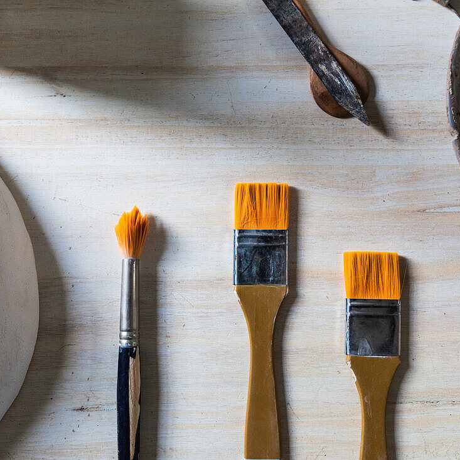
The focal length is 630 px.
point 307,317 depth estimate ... 30.2 cm
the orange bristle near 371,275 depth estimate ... 29.4 cm
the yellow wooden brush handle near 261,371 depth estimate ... 29.4 cm
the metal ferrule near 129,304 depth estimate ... 29.3 cm
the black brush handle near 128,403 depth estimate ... 28.7 cm
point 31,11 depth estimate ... 30.7 cm
